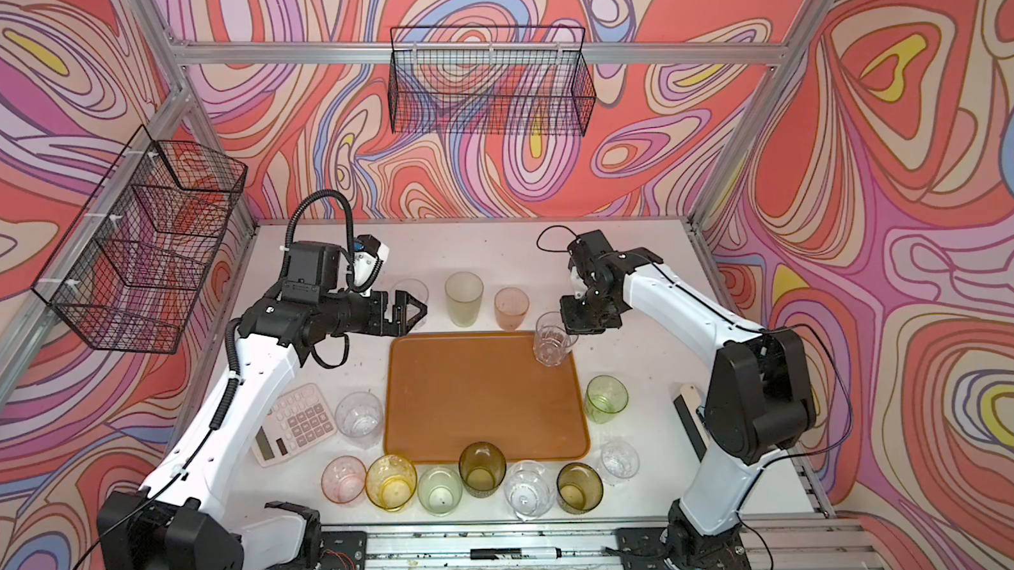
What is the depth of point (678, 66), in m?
0.957
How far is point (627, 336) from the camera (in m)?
1.014
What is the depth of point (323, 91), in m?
0.993
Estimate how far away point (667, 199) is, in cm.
124.1
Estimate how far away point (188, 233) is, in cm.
84.5
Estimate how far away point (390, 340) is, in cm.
100.3
